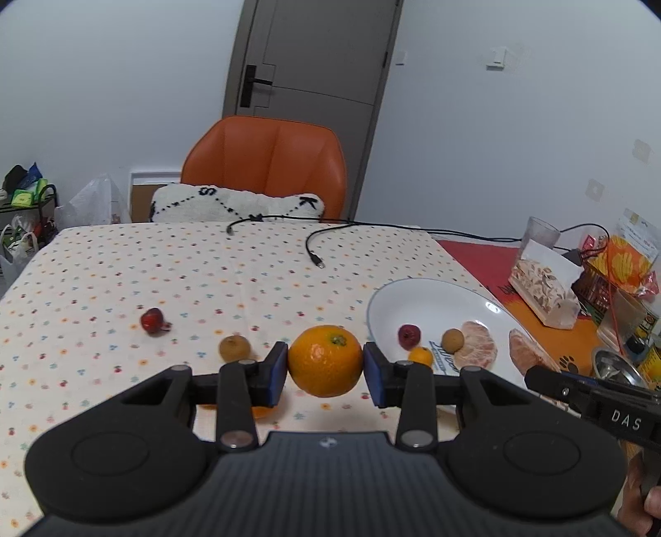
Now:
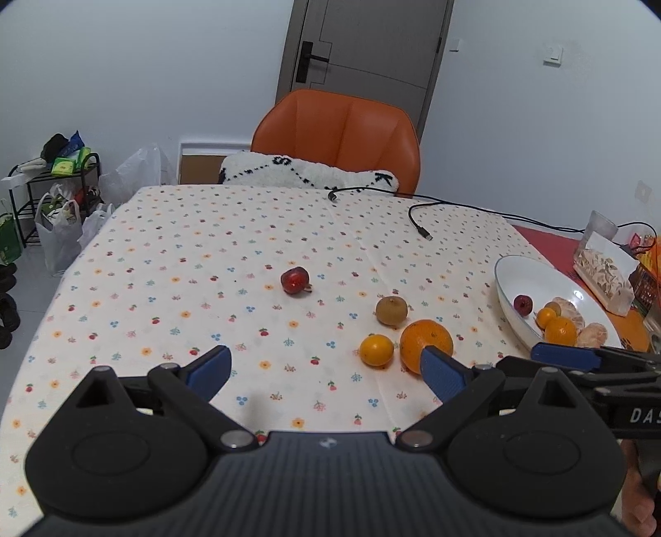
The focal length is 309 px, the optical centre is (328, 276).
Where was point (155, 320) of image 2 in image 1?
[42, 356]
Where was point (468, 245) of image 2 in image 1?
[368, 269]
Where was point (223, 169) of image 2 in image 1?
[154, 203]
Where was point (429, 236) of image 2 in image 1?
[321, 264]
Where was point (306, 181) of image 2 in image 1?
[230, 210]
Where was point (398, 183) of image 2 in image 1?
[323, 206]
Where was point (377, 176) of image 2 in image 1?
[301, 200]
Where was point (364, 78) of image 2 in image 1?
[309, 99]
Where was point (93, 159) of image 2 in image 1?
[50, 190]
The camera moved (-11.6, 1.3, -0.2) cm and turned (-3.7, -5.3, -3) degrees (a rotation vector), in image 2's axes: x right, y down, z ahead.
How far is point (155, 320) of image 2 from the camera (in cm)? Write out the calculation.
In image 1: (42, 356)
Lens distortion: too large to triangulate
Estimated depth: about 22.0 cm
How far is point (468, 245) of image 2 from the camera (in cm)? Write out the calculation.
In image 1: (368, 269)
Lens distortion: too large to triangulate
Estimated depth: about 44.2 cm
